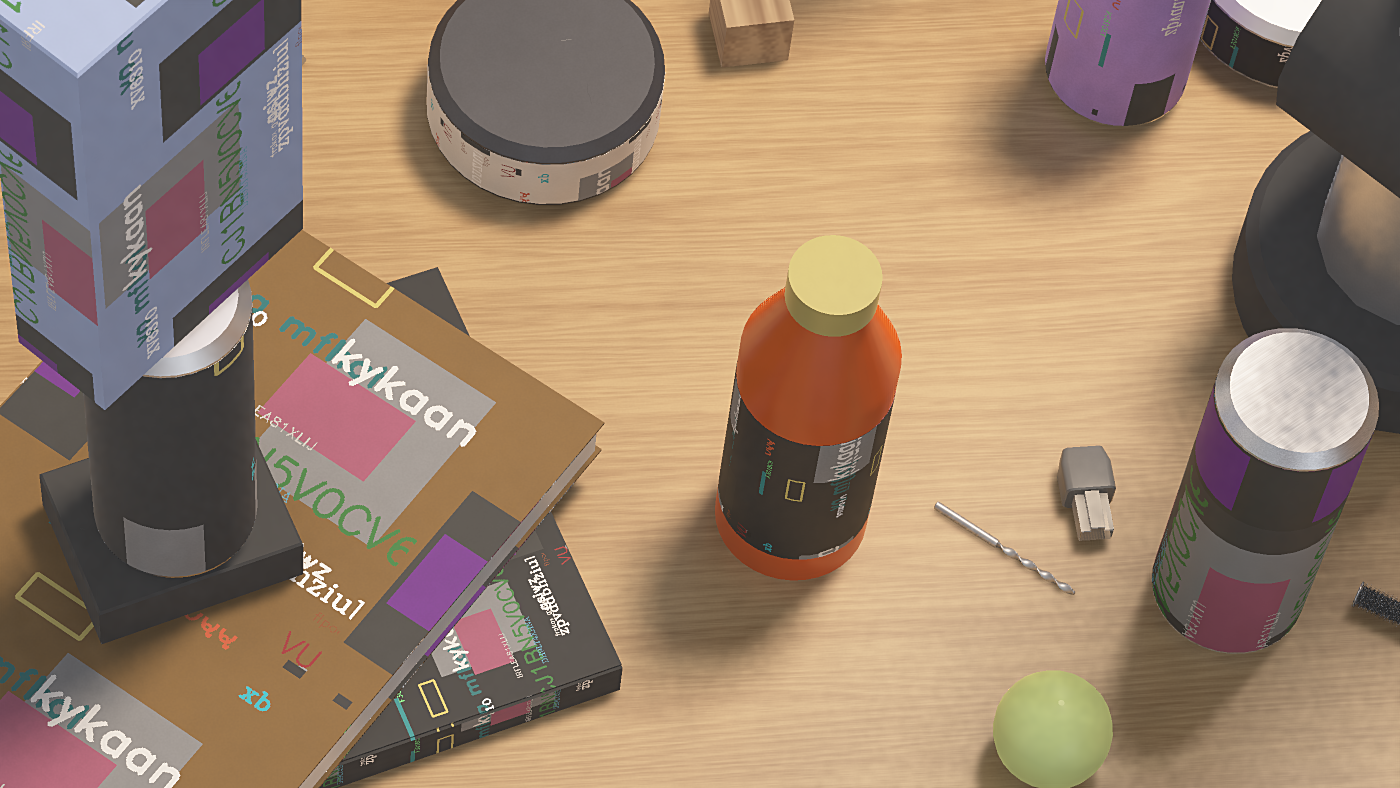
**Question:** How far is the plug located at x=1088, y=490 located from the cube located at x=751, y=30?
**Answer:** Around 0.7 ft

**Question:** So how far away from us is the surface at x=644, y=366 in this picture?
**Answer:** Around 5.1 ft

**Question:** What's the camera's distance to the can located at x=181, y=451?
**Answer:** Around 4.4 ft

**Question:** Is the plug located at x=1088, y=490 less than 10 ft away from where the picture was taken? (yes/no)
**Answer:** Yes

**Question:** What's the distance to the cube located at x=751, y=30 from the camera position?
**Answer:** Around 5.2 ft

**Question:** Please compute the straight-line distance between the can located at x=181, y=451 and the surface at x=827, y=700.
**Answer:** Around 0.8 ft

